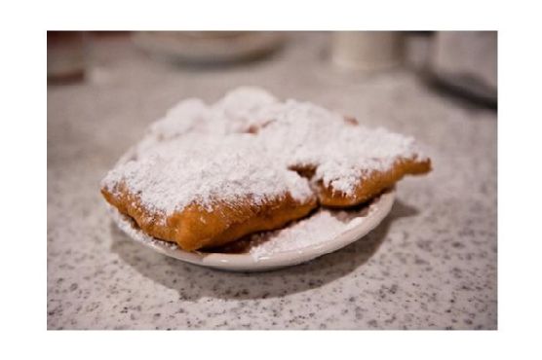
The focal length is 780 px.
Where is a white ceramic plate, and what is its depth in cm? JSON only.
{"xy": [272, 258], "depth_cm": 39.9}
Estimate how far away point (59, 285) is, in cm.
43.6
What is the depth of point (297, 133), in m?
0.46
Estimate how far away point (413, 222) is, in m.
0.48
